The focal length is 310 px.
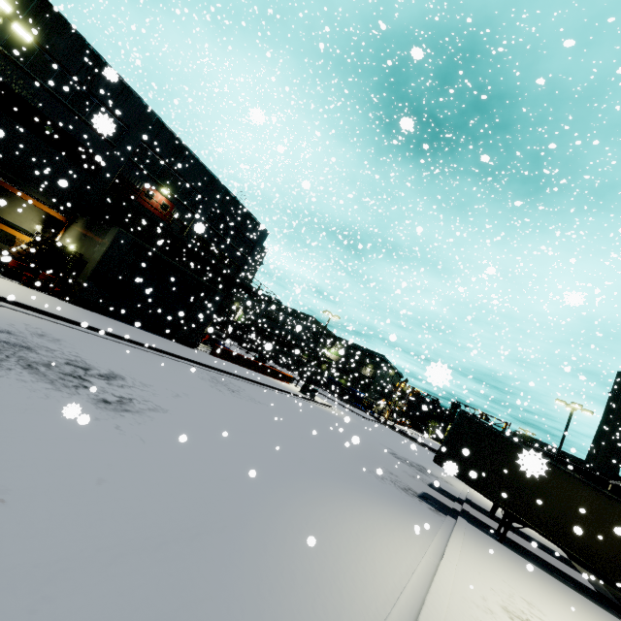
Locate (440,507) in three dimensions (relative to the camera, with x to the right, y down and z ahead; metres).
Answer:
(6.15, 9.38, 14.75)

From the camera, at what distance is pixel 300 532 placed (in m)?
6.38

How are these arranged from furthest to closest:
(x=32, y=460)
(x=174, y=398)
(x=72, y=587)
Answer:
1. (x=174, y=398)
2. (x=32, y=460)
3. (x=72, y=587)

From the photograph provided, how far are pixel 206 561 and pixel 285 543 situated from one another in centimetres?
188

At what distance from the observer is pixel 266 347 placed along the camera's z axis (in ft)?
22.4

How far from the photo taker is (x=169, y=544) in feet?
14.2

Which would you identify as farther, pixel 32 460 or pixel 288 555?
pixel 288 555

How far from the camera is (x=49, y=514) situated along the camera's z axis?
3836 mm

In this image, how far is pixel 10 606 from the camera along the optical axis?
9.00 feet

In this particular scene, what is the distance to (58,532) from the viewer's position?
3662 millimetres

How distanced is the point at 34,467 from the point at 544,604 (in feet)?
41.3

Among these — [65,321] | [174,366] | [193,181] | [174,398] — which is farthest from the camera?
[193,181]

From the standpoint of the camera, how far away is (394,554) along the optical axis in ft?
24.7

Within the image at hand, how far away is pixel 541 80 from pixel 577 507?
15.0 metres

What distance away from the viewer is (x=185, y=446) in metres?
7.56

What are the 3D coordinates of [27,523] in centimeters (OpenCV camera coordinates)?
(-326, 245, 358)

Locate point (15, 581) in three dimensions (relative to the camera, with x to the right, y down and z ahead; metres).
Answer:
(-2.80, 2.57, 2.94)

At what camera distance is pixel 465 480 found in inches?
550

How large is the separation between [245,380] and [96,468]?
17.9 meters

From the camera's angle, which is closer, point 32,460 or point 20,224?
point 32,460

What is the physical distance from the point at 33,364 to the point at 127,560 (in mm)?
6495

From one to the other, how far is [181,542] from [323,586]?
2467mm
